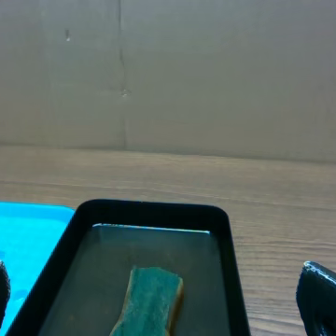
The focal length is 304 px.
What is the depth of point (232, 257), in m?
0.309
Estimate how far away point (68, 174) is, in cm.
55.3
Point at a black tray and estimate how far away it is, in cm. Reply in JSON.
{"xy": [155, 210], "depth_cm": 39.2}
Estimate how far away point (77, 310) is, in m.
0.290
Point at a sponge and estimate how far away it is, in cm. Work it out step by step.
Position in the image: (152, 289)
Endpoints: (125, 298), (175, 315)
Size in the image = √((175 - 125)² + (315 - 298)²) = 53 px
True size ≈ 4.7 cm
Depth = focal length · true size / size in the image = 304 · 4.7 / 53 = 27.0 cm
